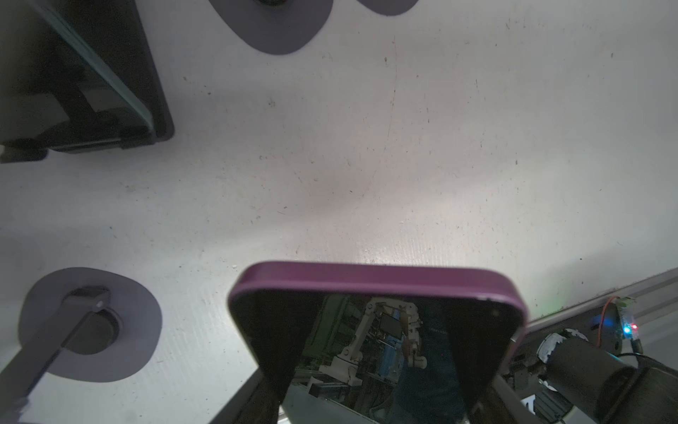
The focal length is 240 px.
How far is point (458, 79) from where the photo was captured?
0.685 feet

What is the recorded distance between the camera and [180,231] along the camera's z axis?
0.179 m

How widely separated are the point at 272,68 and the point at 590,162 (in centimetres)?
32.3

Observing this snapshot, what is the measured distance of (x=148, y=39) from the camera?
0.156 meters

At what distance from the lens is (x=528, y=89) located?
22.6 cm

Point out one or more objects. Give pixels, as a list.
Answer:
- purple-cased phone (378, 330)

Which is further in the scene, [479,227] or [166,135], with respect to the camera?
[479,227]

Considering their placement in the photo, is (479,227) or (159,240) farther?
(479,227)

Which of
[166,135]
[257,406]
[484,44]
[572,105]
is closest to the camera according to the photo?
[257,406]

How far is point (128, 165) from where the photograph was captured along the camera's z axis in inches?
6.49

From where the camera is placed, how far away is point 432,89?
20.5cm

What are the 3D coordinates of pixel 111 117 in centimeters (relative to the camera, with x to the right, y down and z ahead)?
(-14.2, -6.0, 13.3)

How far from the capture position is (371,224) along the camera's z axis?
211mm

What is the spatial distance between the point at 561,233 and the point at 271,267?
1.020 feet

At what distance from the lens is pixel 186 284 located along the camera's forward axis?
185 millimetres

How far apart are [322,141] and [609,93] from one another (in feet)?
0.981

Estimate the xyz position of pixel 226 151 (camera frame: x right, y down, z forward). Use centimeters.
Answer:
(-10.4, -5.6, 17.7)

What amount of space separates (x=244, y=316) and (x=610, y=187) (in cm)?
37.4
